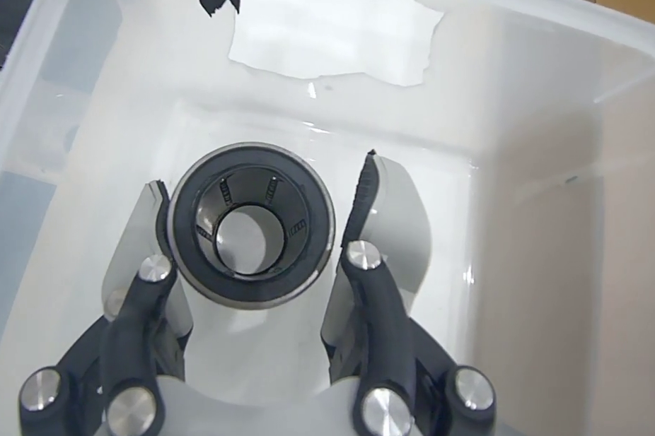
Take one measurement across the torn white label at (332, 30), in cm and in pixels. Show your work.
Real span ≈ 7.1 cm
Endpoints: (241, 9), (428, 53)
Span in the image = √((428 − 241)² + (53 − 9)²) = 192 px
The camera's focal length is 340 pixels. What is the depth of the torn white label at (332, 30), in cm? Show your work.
Depth = focal length × real span / span in the image = 340 × 7.1 / 192 = 12.6 cm
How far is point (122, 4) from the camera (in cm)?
12.1
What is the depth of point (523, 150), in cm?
16.0
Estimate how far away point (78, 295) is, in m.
0.161
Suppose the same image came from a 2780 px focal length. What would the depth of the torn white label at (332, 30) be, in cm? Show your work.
Depth = focal length × real span / span in the image = 2780 × 7.1 / 192 = 102.8 cm
